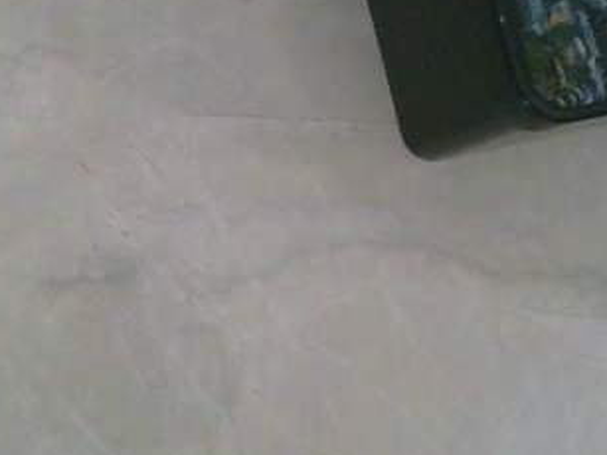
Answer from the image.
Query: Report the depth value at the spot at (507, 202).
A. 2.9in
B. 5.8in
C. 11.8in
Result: C
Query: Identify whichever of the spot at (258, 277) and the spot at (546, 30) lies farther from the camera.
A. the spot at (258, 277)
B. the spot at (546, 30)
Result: A
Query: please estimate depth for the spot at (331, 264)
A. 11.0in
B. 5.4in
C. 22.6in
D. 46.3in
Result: A
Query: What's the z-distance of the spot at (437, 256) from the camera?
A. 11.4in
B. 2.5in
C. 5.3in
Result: A
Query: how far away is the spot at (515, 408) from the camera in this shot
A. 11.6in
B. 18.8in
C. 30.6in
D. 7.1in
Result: A
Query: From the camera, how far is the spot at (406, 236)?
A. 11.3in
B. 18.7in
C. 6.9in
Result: A
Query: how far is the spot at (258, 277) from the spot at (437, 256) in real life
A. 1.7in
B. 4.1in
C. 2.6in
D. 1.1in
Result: C
